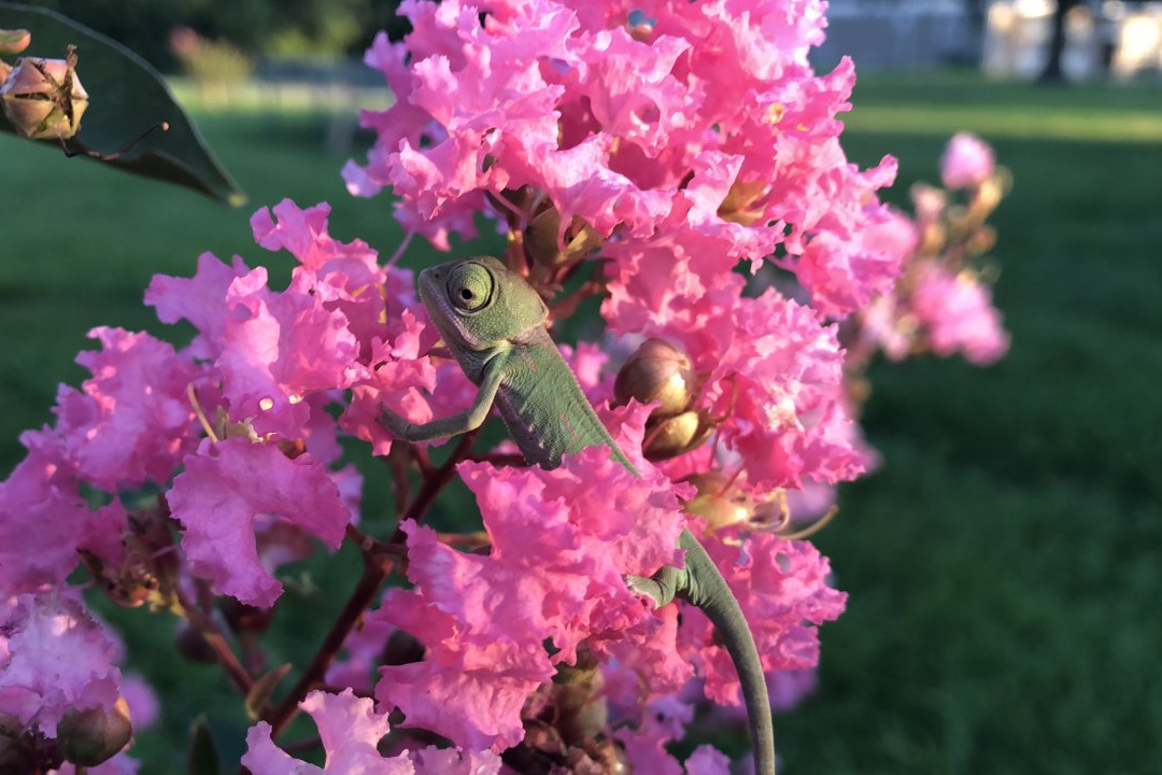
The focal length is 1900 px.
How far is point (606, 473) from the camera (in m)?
0.181
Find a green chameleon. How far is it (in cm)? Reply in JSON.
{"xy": [562, 431], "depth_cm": 19.2}
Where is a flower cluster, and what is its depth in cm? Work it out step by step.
Location: (941, 269)
Edge pixels: (910, 356), (985, 145)
Apparent span = √((985 − 910)² + (356 − 145)²) = 224 px
Real span ≈ 5.6 cm
Distance from the camera = focal length × real span ÷ apparent span = 1900 × 5.6 ÷ 224 = 47.5 cm
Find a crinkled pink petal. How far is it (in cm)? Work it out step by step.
Location: (241, 504)
Edge pixels: (185, 533), (335, 481)
Apparent span = √((335 − 185)² + (533 − 481)²) = 159 px
Real span ≈ 1.5 cm
Distance from the camera = focal length × real span ÷ apparent span = 1900 × 1.5 ÷ 159 = 17.9 cm
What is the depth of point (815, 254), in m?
0.207
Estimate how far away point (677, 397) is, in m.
0.195
